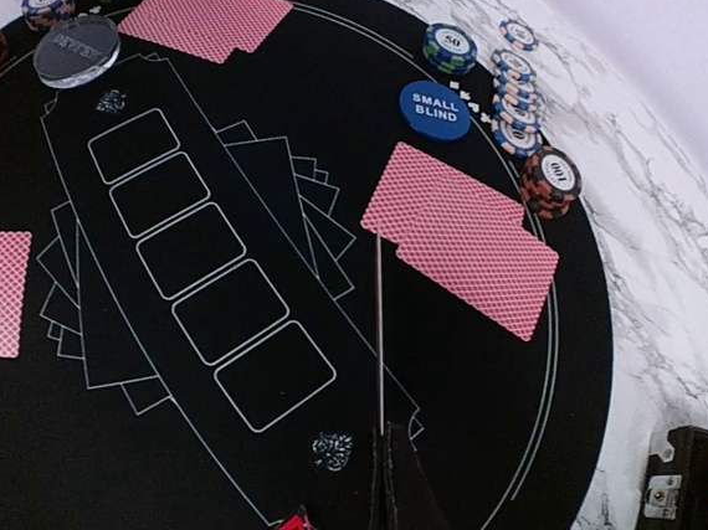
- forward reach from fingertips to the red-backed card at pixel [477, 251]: 5.6 inches
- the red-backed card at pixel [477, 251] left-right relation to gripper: right
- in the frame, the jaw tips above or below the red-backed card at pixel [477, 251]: below
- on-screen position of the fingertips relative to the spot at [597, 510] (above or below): above
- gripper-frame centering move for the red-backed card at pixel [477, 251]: right: 2.2 inches, then down: 1.0 inches
